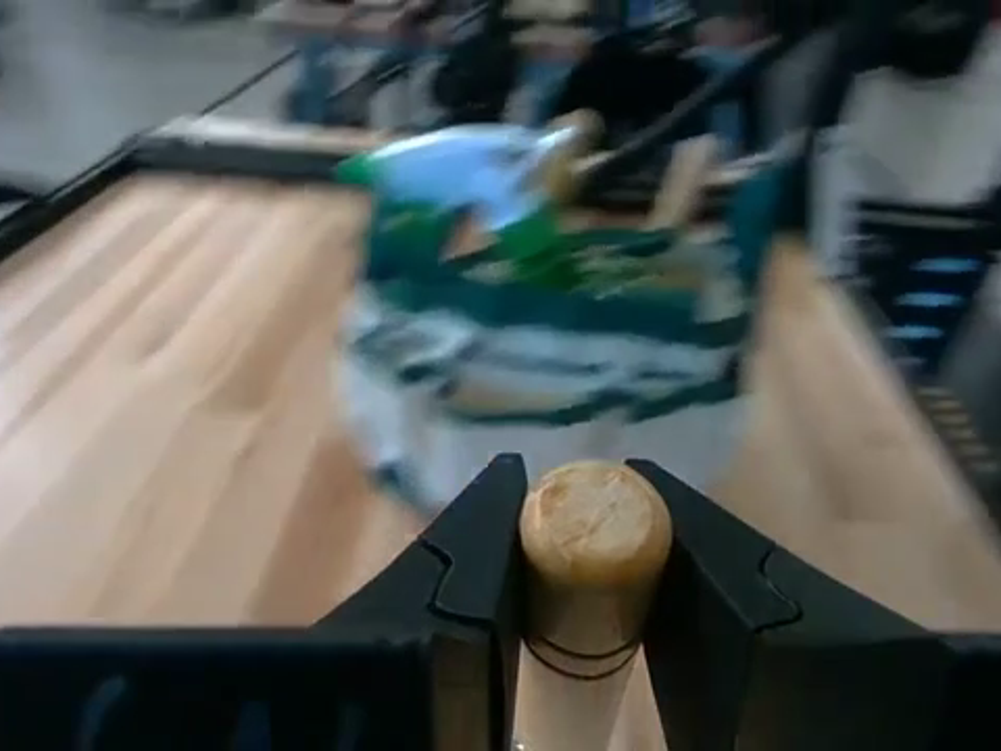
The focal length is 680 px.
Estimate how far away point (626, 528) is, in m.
0.082
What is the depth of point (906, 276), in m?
0.764
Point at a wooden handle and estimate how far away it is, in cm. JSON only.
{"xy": [595, 522], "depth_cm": 8.2}
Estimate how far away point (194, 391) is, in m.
0.461
